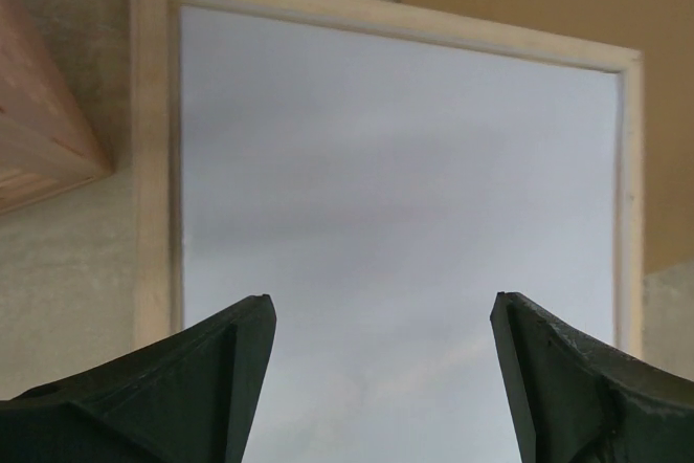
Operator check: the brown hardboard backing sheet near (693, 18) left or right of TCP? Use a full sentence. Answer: Relative to the gripper, the brown hardboard backing sheet near (693, 18) is on the right.
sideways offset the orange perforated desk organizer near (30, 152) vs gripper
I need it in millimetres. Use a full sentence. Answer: The lateral offset of the orange perforated desk organizer near (30, 152) from the gripper fingertips is 122 millimetres left.
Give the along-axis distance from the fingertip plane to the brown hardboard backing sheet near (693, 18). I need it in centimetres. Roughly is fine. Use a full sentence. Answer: The approach-axis offset between the TCP and the brown hardboard backing sheet near (693, 18) is 33 centimetres.
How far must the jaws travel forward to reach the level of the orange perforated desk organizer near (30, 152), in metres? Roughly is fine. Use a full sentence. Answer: Along the gripper's pointing direction, the orange perforated desk organizer near (30, 152) lies ahead of the fingertips by 0.04 metres.
